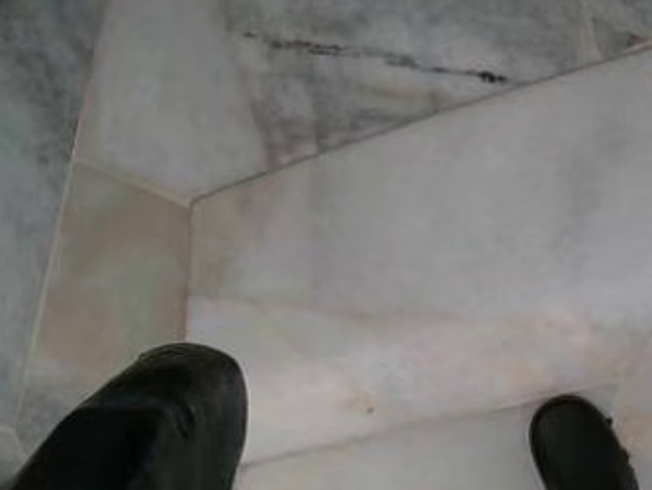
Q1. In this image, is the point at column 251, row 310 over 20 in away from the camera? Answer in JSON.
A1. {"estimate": true}

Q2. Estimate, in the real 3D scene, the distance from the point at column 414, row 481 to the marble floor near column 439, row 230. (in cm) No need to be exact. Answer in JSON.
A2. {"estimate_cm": 21}

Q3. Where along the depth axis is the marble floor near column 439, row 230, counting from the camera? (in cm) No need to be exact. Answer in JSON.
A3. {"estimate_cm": 65}

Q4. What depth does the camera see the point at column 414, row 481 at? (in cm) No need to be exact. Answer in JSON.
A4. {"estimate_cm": 64}

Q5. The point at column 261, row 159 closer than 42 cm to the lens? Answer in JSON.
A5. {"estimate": false}

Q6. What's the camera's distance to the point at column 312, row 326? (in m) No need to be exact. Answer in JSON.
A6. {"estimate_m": 0.67}

